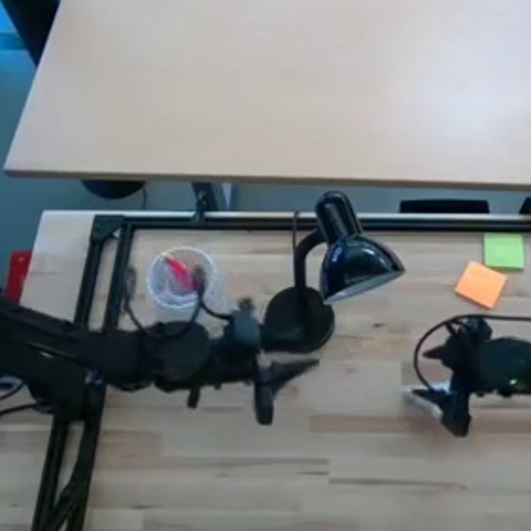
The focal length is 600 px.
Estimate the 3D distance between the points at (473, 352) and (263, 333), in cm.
29.2
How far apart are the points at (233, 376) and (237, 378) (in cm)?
0.7
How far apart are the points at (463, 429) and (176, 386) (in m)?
0.399
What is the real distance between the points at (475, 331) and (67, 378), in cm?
61.2
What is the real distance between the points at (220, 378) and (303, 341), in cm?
12.9
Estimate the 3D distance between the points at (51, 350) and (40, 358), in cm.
15.4
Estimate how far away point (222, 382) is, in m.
0.810
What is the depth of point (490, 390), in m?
0.847
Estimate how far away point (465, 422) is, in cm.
85.1
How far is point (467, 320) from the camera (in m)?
0.905
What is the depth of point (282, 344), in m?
0.859
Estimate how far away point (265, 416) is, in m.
0.776
